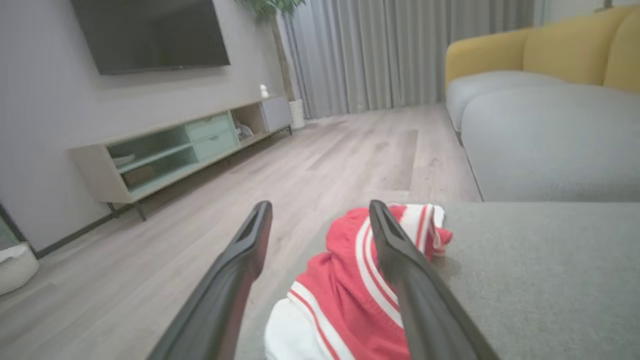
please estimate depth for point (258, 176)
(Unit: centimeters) 185.1 centimeters
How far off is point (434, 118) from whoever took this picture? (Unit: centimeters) 245.6 centimeters
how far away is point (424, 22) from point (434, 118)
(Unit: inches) 55.9 inches
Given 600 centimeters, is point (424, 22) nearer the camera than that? yes
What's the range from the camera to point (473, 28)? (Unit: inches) 109.9 inches
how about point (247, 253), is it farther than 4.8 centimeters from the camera yes
